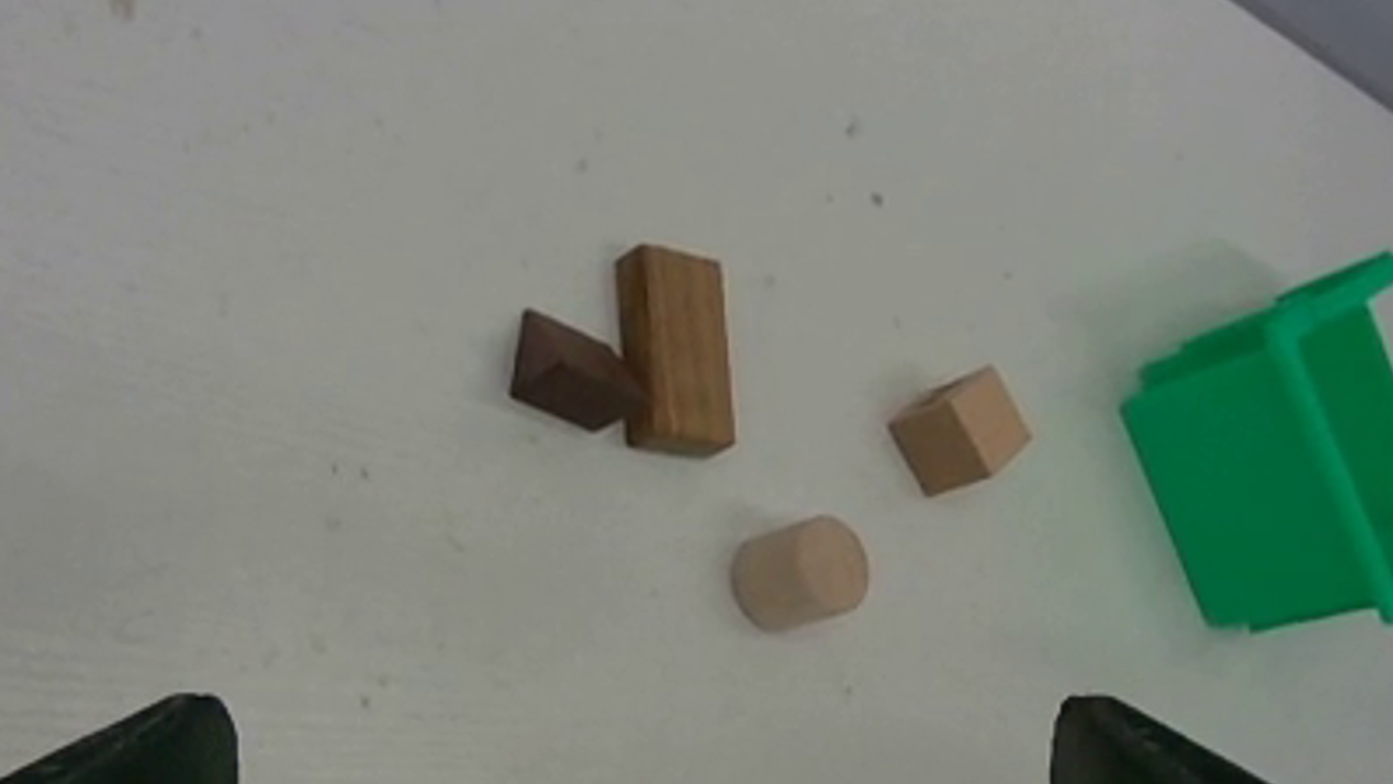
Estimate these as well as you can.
If a robot that mixes up left and right were told to grab the one on the left in this view, which of the small dark block at pixel 572,369 or the tan cube at pixel 960,428 would it grab? -> the tan cube
Calling sorted(objects, key=lambda o: o.y) on pixel coordinates with y pointing down, which is first, the short tan cylinder at pixel 796,572 or the small dark block at pixel 572,369? -> the small dark block
From the camera's view, to catch the brown rectangular block at pixel 677,348 before it topples sideways into the tan cube at pixel 960,428, put the support on its left or right side? -> right
Quick one: tapping the short tan cylinder at pixel 796,572 to move it nearer the small dark block at pixel 572,369. left or right side, as seen in the image? -> right
